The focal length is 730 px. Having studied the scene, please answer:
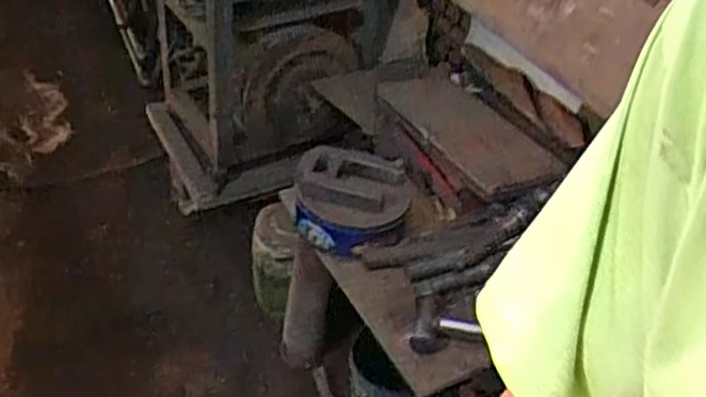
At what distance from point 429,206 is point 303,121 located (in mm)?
647

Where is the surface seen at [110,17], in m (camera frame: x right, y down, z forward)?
(-0.719, -0.536, 2.166)

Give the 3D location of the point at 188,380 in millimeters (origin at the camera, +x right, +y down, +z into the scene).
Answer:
(-337, 372, 1493)

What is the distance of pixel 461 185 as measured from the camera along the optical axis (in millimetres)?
1235

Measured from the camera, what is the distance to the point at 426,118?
5.250 ft

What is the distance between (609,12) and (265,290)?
863 millimetres

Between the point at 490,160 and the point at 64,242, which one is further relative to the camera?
the point at 64,242

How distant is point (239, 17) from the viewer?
147.8 cm

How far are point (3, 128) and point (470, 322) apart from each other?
146.4 cm

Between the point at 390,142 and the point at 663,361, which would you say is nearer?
the point at 663,361

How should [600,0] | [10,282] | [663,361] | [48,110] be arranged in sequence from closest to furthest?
[663,361], [600,0], [10,282], [48,110]

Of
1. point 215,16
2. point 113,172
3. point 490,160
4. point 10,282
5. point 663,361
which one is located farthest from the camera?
point 113,172

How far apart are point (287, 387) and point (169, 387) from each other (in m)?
0.240

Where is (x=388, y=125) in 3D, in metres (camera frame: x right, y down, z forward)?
(0.076, -0.155, 1.554)

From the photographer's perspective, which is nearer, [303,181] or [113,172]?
[303,181]

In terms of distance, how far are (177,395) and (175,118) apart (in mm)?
590

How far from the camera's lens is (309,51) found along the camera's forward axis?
5.469 feet

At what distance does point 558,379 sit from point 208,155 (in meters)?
1.418

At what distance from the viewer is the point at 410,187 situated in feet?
3.883

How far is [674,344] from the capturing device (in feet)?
0.937

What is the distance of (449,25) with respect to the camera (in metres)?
1.767

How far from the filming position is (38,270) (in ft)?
5.769

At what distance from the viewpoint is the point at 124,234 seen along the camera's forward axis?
70.02 inches
